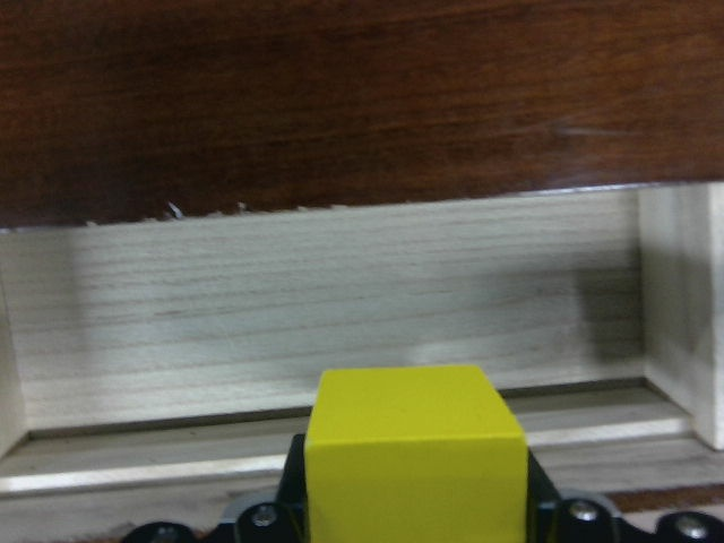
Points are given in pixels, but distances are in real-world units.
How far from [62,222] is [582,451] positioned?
188 mm

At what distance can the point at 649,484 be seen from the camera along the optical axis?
17.6cm

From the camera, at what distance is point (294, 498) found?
12.2cm

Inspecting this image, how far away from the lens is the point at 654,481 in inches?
6.94

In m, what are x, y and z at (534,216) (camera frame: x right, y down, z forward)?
(0.065, -0.021, 0.203)

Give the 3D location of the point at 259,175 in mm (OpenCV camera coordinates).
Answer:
(-30, -27, 148)

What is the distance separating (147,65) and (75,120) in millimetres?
26

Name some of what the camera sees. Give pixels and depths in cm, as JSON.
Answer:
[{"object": "block", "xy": [413, 453], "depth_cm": 12.0}]

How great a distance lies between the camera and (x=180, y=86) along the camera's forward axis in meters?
0.145

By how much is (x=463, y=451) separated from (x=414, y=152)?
0.080m

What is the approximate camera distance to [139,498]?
187 mm

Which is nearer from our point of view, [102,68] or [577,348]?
[102,68]

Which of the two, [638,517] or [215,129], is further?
[638,517]

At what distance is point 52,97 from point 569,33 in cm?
14.4

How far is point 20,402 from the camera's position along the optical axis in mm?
207

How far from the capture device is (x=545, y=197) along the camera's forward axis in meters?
0.203

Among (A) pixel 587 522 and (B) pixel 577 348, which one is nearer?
(A) pixel 587 522

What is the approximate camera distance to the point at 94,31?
143 mm
